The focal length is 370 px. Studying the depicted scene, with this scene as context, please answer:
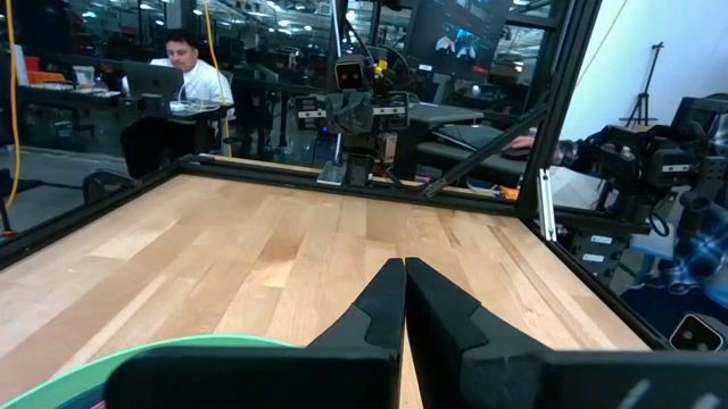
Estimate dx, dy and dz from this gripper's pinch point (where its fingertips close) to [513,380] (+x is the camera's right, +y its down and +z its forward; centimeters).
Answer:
(0.7, 0.1, -6.8)

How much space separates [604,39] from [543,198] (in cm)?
300.2

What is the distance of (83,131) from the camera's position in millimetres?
3147

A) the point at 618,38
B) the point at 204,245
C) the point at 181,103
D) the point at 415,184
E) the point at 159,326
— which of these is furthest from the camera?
the point at 618,38

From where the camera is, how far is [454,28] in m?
1.112

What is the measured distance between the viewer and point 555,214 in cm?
79.5

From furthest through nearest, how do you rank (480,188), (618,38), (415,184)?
(618,38)
(480,188)
(415,184)

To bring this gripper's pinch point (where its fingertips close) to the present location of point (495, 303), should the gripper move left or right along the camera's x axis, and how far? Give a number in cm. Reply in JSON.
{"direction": "right", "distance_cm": 15.1}

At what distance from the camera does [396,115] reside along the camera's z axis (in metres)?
0.600

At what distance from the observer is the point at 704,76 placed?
2824 mm

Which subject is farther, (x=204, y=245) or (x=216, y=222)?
(x=216, y=222)

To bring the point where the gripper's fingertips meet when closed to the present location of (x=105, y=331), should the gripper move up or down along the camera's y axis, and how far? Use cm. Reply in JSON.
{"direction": "down", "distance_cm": 9.3}

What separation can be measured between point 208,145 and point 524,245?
7.015ft

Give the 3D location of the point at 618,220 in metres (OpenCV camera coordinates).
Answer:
(0.543, 0.028, 0.789)

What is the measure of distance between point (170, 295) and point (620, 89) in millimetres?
3624

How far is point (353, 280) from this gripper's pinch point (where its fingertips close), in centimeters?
36.7

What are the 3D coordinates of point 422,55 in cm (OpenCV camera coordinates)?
(15.9, -44.2, 106.0)

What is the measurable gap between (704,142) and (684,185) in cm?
8.3

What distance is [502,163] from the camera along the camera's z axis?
100.8 cm

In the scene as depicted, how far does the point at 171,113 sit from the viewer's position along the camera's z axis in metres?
1.891

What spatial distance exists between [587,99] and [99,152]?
166.41 inches

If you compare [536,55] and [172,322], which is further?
[536,55]

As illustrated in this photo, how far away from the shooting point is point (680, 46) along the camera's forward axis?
2.809 meters

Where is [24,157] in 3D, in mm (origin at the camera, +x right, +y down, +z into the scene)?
(-2838, -420, 3014)

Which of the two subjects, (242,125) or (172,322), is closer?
(172,322)

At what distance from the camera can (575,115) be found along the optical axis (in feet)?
10.276

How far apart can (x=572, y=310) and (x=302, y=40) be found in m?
3.346
